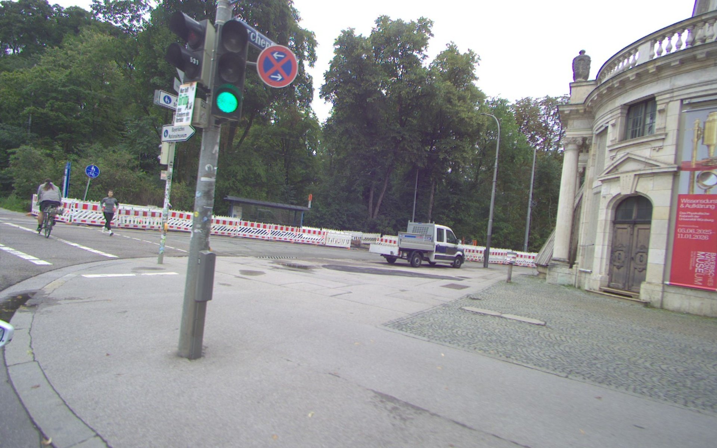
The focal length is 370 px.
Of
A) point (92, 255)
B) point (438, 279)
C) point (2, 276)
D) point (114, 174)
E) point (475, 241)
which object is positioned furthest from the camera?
point (475, 241)

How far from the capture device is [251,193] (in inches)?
1267

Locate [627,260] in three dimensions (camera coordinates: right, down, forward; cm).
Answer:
(877, 84, 1208)

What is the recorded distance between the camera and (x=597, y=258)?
42.5 ft

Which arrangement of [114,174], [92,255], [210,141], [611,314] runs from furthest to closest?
[114,174]
[92,255]
[611,314]
[210,141]

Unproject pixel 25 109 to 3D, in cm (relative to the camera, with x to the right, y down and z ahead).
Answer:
(-2945, -1054, 3244)

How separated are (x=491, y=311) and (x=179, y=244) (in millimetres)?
12986

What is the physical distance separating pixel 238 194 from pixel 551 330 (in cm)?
2819

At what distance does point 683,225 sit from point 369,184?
94.5 feet

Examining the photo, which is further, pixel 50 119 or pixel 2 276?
pixel 50 119

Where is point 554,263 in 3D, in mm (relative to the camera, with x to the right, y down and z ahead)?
(8143, 1183, 15442)

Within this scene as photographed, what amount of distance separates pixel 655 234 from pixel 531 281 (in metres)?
5.22

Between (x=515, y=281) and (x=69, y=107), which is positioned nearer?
(x=515, y=281)

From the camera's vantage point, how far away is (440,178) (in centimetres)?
4003

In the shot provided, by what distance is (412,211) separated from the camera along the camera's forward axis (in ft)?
135

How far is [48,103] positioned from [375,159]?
26405mm

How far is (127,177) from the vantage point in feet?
89.8

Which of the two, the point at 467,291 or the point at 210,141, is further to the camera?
the point at 467,291

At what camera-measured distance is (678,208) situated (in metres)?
10.6

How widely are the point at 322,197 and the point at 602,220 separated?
25.6 metres

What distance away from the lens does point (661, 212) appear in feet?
35.9

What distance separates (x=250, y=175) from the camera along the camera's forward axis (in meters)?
31.0

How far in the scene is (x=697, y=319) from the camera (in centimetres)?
961
